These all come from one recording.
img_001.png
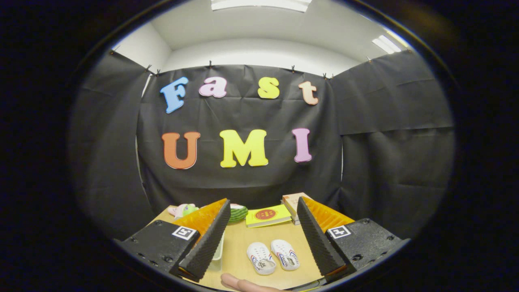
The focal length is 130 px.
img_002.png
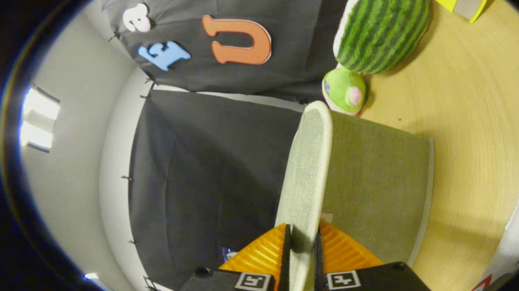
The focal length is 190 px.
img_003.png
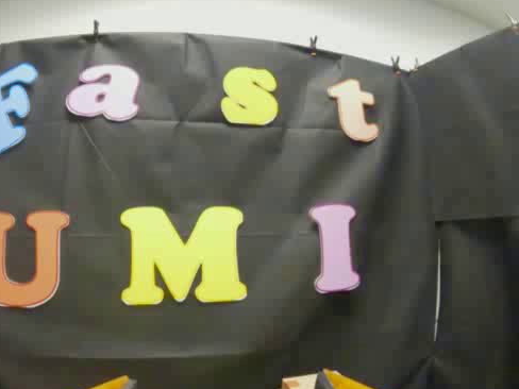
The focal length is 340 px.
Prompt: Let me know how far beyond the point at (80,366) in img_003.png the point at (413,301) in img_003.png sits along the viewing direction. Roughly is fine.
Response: Roughly 279 mm farther from the camera.

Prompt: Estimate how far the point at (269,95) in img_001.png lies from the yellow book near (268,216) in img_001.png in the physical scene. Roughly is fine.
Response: My estimate is 1030 mm.

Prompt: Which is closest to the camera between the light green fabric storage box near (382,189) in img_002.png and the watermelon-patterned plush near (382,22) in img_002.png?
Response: Should be the light green fabric storage box.

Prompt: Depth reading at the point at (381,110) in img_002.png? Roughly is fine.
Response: Roughly 350 mm from the viewpoint.

